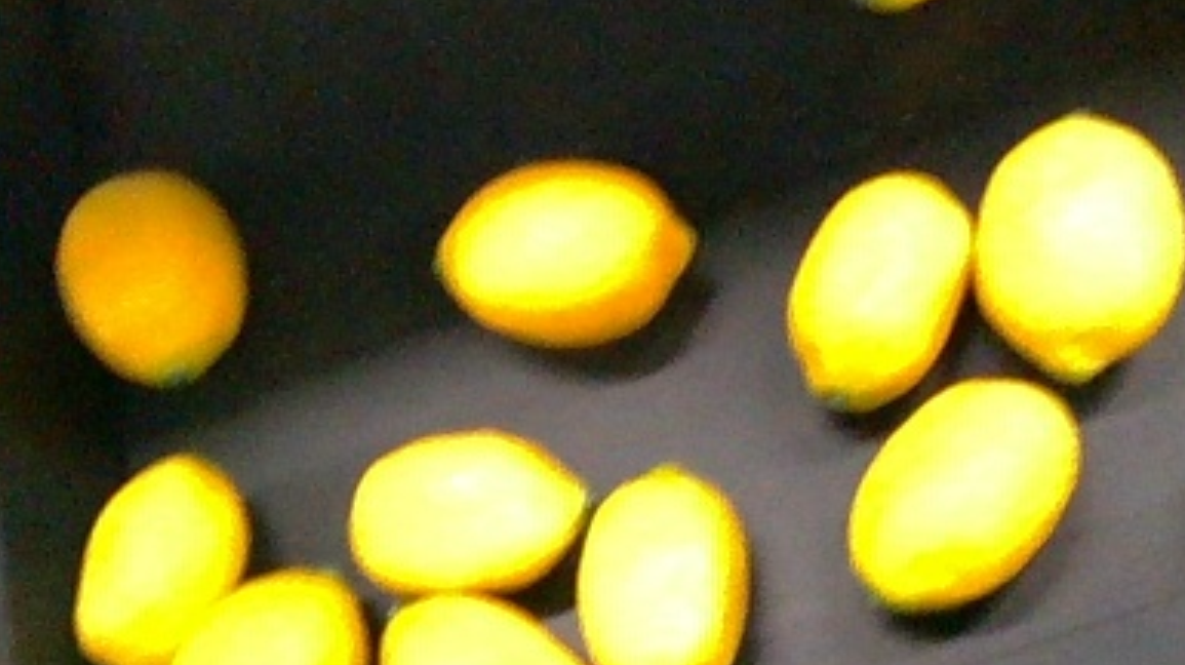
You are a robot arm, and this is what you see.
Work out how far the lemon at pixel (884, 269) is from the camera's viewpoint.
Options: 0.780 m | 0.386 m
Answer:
0.386 m
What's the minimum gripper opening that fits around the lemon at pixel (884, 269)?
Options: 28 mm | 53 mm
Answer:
53 mm
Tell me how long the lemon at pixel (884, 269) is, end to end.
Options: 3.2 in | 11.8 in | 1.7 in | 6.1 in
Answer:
3.2 in
